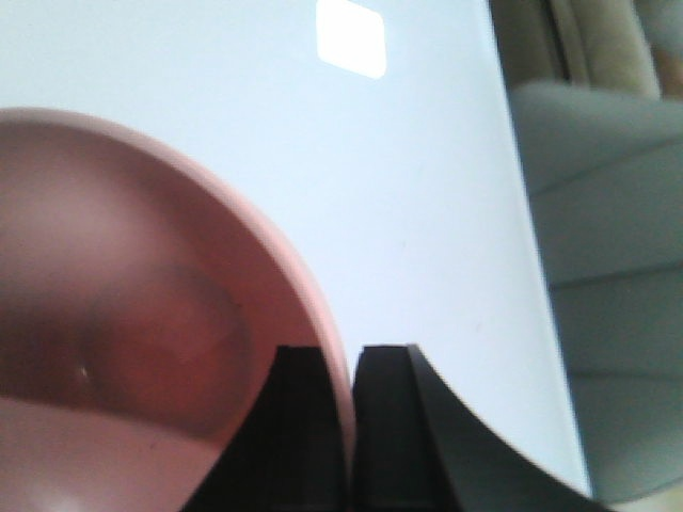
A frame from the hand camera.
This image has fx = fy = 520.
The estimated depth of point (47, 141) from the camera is 0.13 m.
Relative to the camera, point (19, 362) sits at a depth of 0.15 m.
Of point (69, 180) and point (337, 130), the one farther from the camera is point (337, 130).
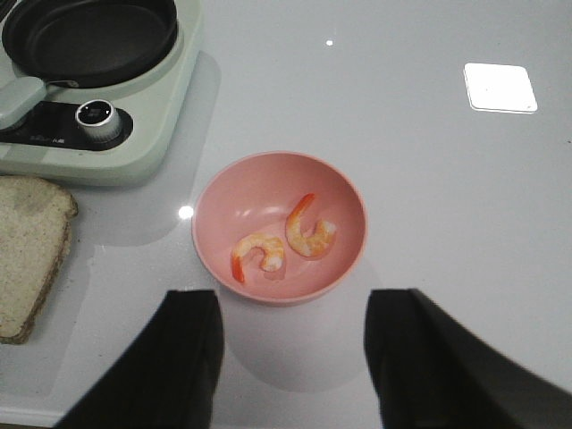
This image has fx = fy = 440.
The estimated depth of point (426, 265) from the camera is 0.37 m.
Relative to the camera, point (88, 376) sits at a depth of 0.32 m.
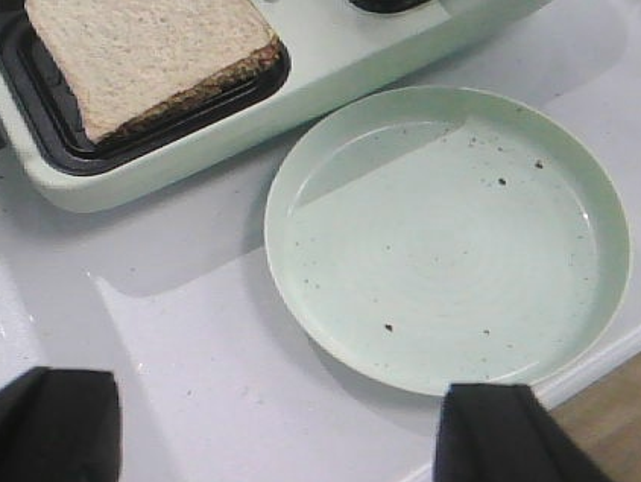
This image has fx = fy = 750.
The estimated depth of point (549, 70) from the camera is 0.47 m.
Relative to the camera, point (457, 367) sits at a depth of 0.37 m.
